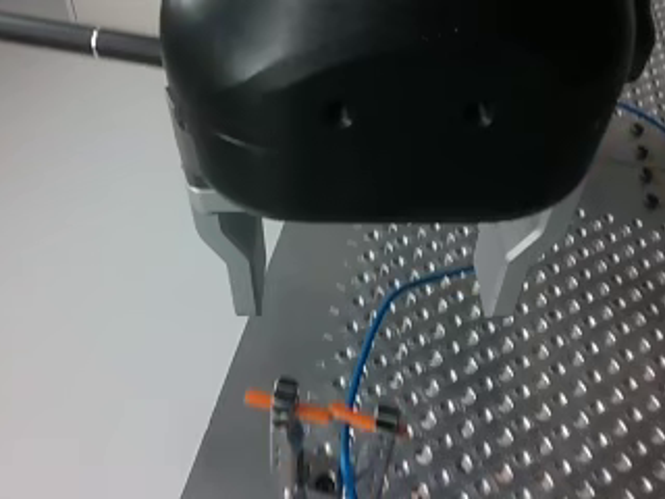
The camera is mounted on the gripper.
Q1. Point x=75, y=323: less than 0.9 meters from camera? Reply YES or NO.
A1. YES

Q2. Point x=543, y=460: less than 0.63 meters from camera? Reply YES or NO.
A2. YES

Q3. Point x=11, y=462: less than 0.7 meters from camera? Reply YES or NO.
A3. YES

Q4. Point x=121, y=400: less than 0.2 meters from camera? Reply YES or NO.
A4. NO

Q5. Point x=533, y=408: less than 0.25 meters from camera? Reply YES or NO.
A5. NO

Q6. Point x=306, y=254: less than 0.3 meters from camera? Reply YES or NO.
A6. NO

Q7. Report the depth value at point x=235, y=389. I need it in meters. Roughly is fine. Tell me briefly.
A7. Measured from the camera, point x=235, y=389 is 0.34 meters away.

